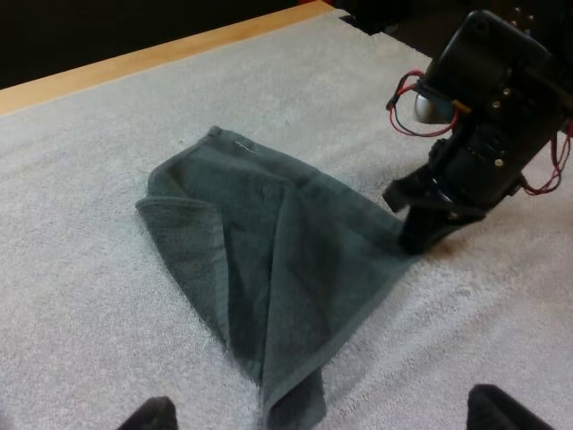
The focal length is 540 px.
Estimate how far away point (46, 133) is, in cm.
56.9
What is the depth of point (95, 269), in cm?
45.8
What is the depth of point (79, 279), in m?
0.449
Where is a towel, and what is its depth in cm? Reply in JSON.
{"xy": [279, 254], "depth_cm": 48.5}
